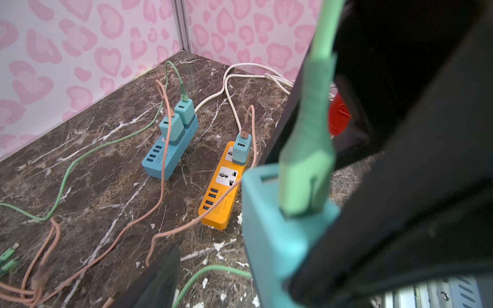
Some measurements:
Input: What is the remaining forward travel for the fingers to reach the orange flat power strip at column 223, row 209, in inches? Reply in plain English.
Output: That'd be 5.9 inches.
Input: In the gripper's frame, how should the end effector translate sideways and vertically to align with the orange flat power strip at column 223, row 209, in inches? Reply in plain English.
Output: Move the gripper 1.1 inches left and 4.6 inches down.
